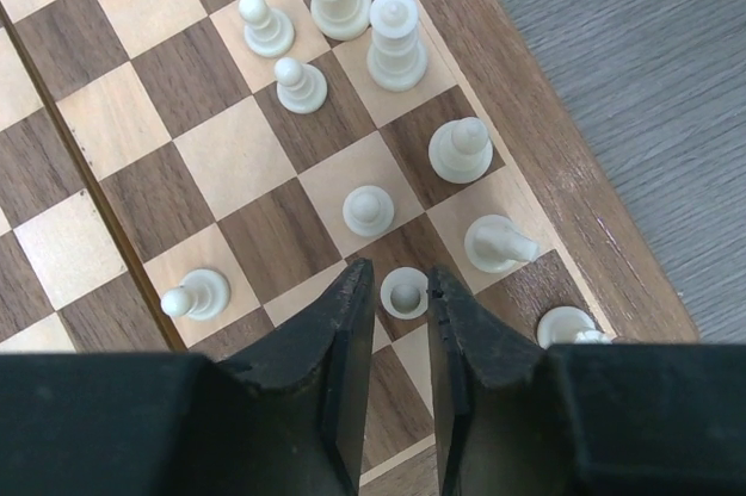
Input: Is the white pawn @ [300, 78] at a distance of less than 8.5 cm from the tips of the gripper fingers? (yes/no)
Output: Yes.
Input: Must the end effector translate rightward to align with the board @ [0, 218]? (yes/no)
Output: No.
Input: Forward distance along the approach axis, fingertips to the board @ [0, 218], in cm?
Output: 2.4
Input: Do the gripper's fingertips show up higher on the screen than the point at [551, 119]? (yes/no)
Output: No.
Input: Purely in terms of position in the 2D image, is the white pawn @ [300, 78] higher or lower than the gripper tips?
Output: Higher.
